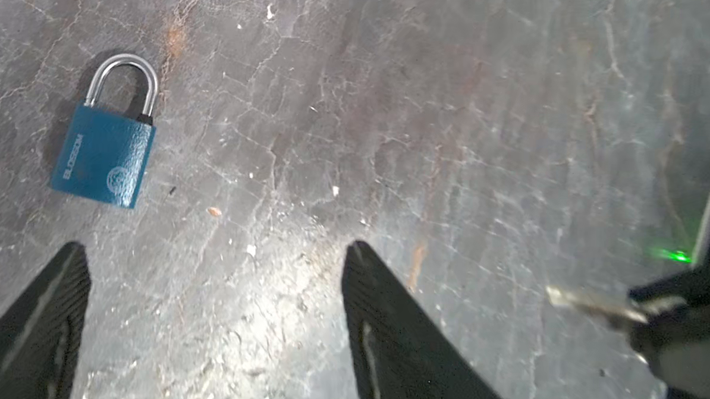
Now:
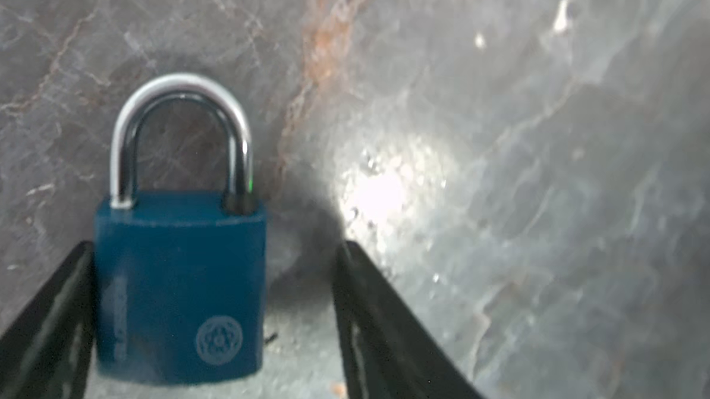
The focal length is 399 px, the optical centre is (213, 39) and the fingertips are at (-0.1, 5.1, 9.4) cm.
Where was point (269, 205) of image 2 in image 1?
[160, 117]
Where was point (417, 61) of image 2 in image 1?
[215, 38]
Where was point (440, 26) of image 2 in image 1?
[221, 22]
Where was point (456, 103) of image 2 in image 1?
[236, 54]
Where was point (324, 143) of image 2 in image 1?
[181, 81]
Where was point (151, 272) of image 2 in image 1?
[94, 134]
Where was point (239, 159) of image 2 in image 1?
[152, 90]
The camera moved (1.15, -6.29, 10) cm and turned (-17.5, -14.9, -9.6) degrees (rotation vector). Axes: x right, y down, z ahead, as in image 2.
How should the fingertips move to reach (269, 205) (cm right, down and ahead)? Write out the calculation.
In image 1: (160, 117)
Lens distortion: small
With the camera's turn undone = (160, 117) rotated by (17.5, 14.9, 9.6) degrees = (263, -7)
Disparity in y = -7 - 205 = -212 px
Pixels from centre = -7 - 39 = -46 px
Depth = (focal length * move down - pixels from centre * move ahead) / disparity = (399 * (-6.29) - (-46) * 10) / (-212) = (-2509.71 - (-460)) / (-212) = -2049.71 / (-212) = 9.7 cm
Right of the camera ~ 1.4 cm
Down from the camera ~ 3.8 cm
From the fingertips = (right, down, depth) - fingertips = (1.4, 3.8, 9.7) - (-0.1, 5.1, 9.4) = (1.5, -1.3, 0.3) cm
Between the fingers? maybe
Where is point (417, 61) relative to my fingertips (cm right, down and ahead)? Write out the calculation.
In image 1: (215, 38)
Lens distortion: small
With the camera's turn undone = (215, 38) rotated by (17.5, 14.9, 9.6) degrees = (336, -81)
Disparity in y = -81 - 61 = -142 px
Pixels from centre = -81 - 39 = -120 px
Depth = (focal length * move down - pixels from centre * move ahead) / disparity = (399 * (-6.29) - (-120) * 10) / (-142) = (-2509.71 - (-1200)) / (-142) = -1309.71 / (-142) = 9.2 cm
Right of the camera = (x - centre x) * depth / focal length = (417 - 213) * 9.2 / 399 = 4.7 cm
Down from the camera = (y - centre y) * depth / focal length = (61 - 39) * 9.2 / 399 = 0.5 cm
From the fingertips = (right, down, depth) - fingertips = (4.7, 0.5, 9.2) - (-0.1, 5.1, 9.4) = (4.8, -4.6, -0.2) cm
Between the fingers? no
